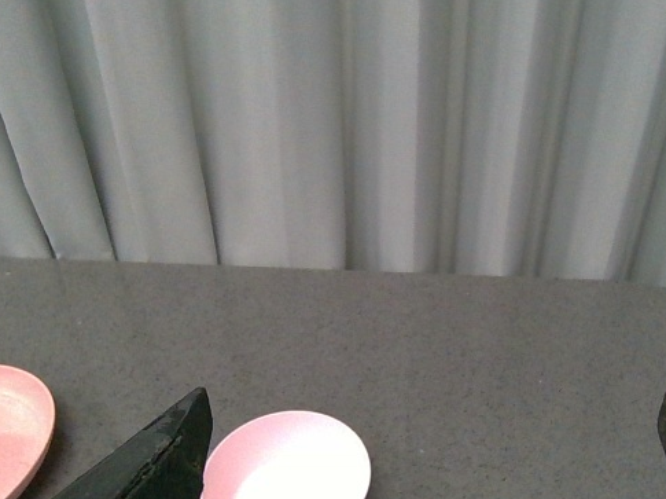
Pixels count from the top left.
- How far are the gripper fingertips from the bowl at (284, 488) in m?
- 0.376 m
